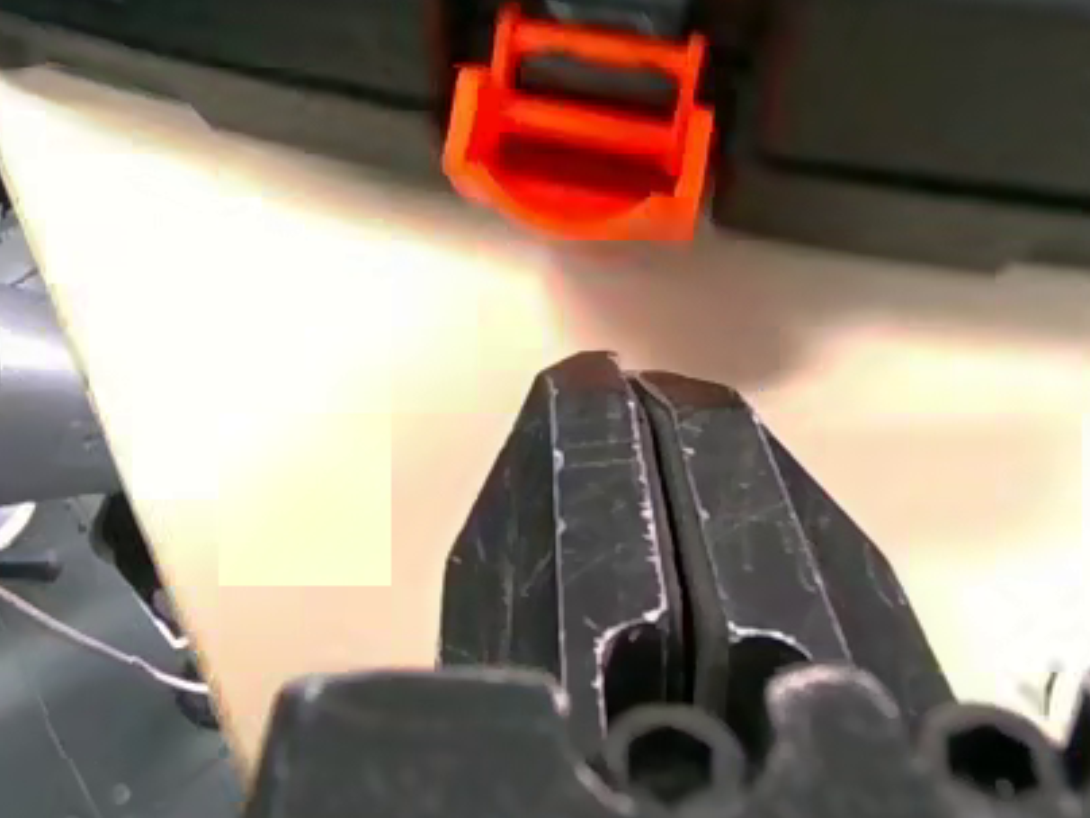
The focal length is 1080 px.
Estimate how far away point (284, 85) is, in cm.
14.0
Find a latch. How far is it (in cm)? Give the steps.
Position in the image: (578, 128)
Edge pixels: (452, 107), (710, 149)
Size in the image = √((710 − 452)² + (149 − 107)²) = 261 px
Real size ≈ 2.9 cm
Distance from the camera = focal length × real size ÷ size in the image = 1080 × 2.9 ÷ 261 = 12.0 cm
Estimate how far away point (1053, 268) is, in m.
0.155
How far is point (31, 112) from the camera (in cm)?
17.2
